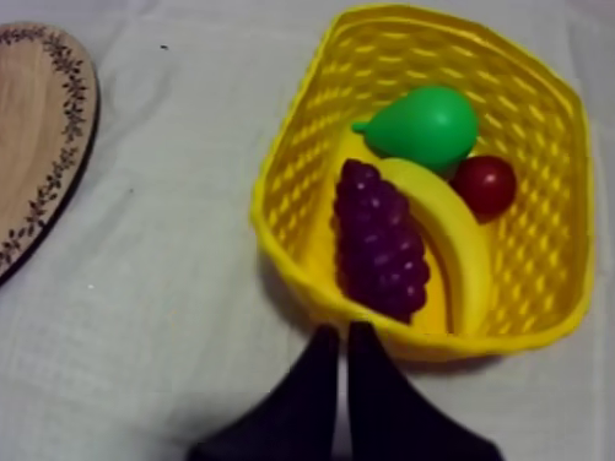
(1) Tell me how far it is between the yellow basket at [293, 233] and the pear at [425, 124]. Measure in inches. No need to be exact.
Solution: 5 inches
(2) Check if the spot at [452, 220] is closer to camera than the spot at [84, 66].
Solution: Yes
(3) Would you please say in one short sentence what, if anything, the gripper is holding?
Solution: The gripper does not appear to be holding anything.
(4) What distance separates the banana at [448, 251] from the spot at [431, 222]? Measure in inches. No need to be exact.
Solution: 1 inch
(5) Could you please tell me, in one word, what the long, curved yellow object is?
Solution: Banana
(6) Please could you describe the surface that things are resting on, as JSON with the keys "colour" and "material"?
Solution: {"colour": "white", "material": "cloth"}
(7) Tell me how far into the scene the yellow basket at [293, 233] sits, measured from the camera. Measure in inches. No need to be exact.
Solution: 11 inches
